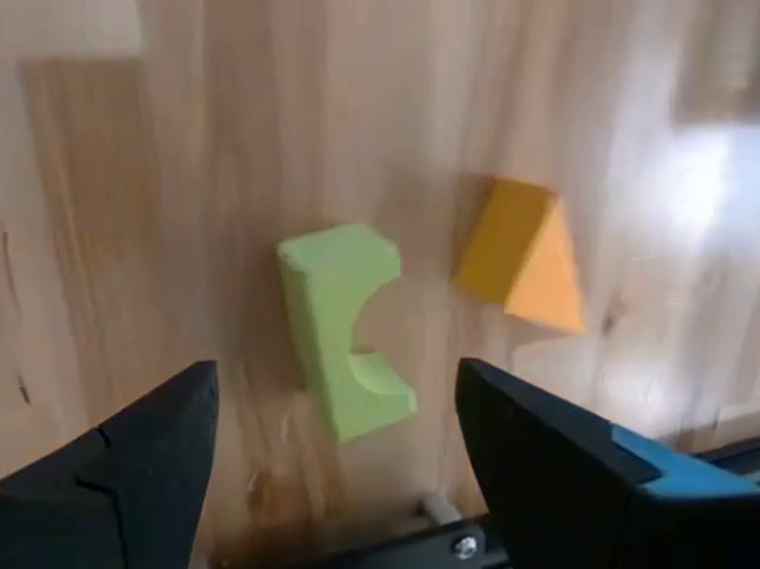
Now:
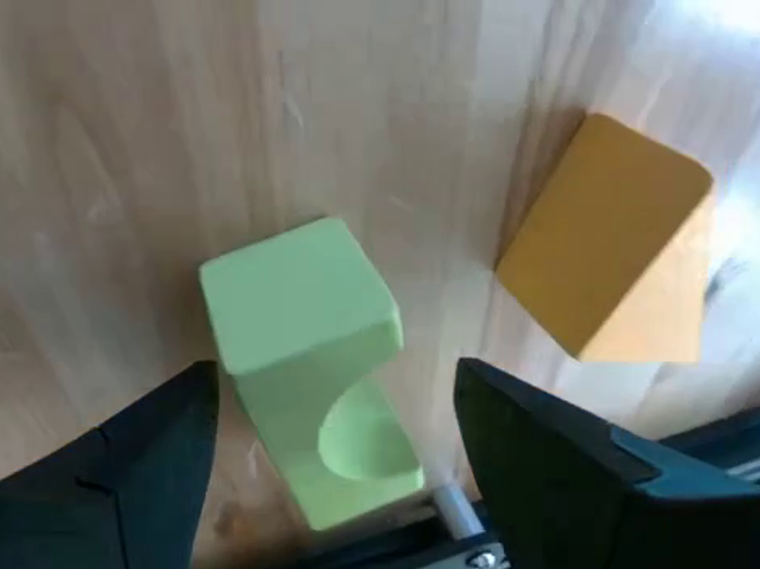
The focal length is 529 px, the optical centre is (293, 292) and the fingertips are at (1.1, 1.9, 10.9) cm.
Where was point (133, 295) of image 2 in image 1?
[233, 263]
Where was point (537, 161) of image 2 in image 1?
[469, 209]
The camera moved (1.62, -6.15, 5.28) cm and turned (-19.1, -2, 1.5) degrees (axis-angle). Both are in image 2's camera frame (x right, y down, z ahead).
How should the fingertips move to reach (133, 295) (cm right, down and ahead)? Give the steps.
Same point in image 1: (233, 263)
Lens distortion: small
Without the rotation = (233, 263) rotated by (19.1, 2, -1.5) degrees = (245, 78)
Shift in y = 78 - 295 = -217 px
Pixels from centre = 78 - 292 = -214 px
Depth = (focal length * move down - pixels from centre * move ahead) / shift = (529 * (-6.15) - (-214) * 5.28) / (-217) = (-3253.35 - (-1129.92)) / (-217) = -2123.43 / (-217) = 9.8 cm
Right of the camera = (x - centre x) * depth / focal length = (133 - 293) * 9.8 / 529 = -3.0 cm
Down from the camera = (y - centre y) * depth / focal length = (295 - 292) * 9.8 / 529 = 0.1 cm
Offset = (right, down, depth) - fingertips = (-3.0, 0.1, 9.8) - (1.1, 1.9, 10.9) = (-4.1, -1.8, -1.1) cm
Between the fingers? no
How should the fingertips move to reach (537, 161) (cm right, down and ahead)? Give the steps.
Same point in image 1: (469, 209)
Lens distortion: small
Without the rotation = (469, 209) rotated by (19.1, 2, -1.5) degrees = (508, 2)
Shift in y = 2 - 161 = -159 px
Pixels from centre = 2 - 292 = -290 px
Depth = (focal length * move down - pixels from centre * move ahead) / shift = (529 * (-6.15) - (-290) * 5.28) / (-159) = (-3253.35 - (-1531.2)) / (-159) = -1722.15 / (-159) = 10.8 cm
Right of the camera = (x - centre x) * depth / focal length = (537 - 293) * 10.8 / 529 = 5.0 cm
Down from the camera = (y - centre y) * depth / focal length = (161 - 292) * 10.8 / 529 = -2.7 cm
Offset = (right, down, depth) - fingertips = (5.0, -2.7, 10.8) - (1.1, 1.9, 10.9) = (3.9, -4.6, -0.1) cm
Between the fingers? no
